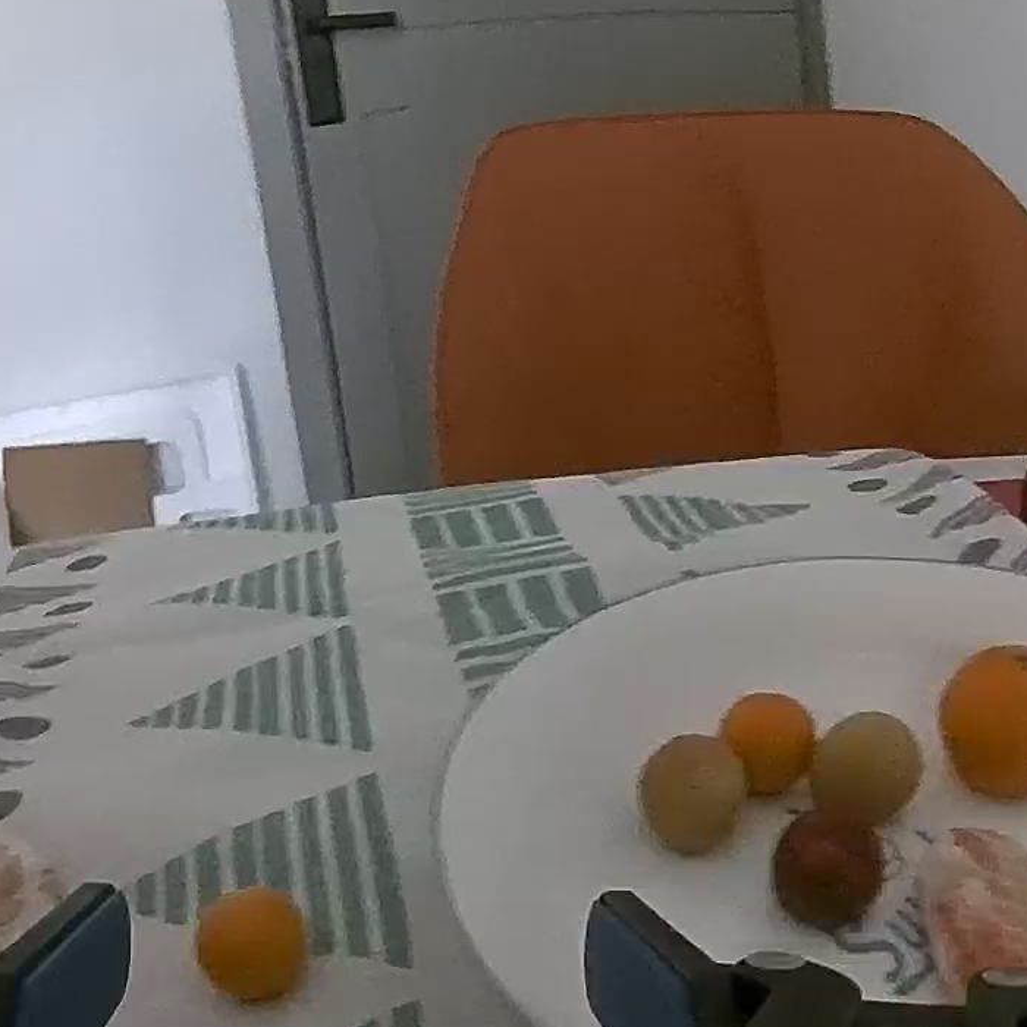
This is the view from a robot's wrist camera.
If the left half of the photo were blacked out, could you still see the small orange fruit at pixel (251, 942)?
No.
To keep a tool well away from the dark red fruit at pixel (828, 869), on which side of the small orange fruit at pixel (251, 942) should it wait, left or right in the image?
Left.
Does a rightward nudge carry the dark red fruit at pixel (828, 869) toward the centre or away from the centre of the image?
Away from the centre.
